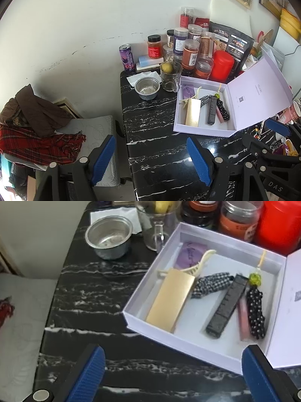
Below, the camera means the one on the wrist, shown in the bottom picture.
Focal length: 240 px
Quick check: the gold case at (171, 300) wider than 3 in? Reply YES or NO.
NO

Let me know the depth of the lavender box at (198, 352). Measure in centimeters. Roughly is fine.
~33 cm

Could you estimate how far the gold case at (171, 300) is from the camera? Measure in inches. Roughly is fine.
~14 in

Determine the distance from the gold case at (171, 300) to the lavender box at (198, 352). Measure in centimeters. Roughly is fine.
~9 cm

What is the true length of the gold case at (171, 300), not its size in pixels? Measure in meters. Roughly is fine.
~0.10 m

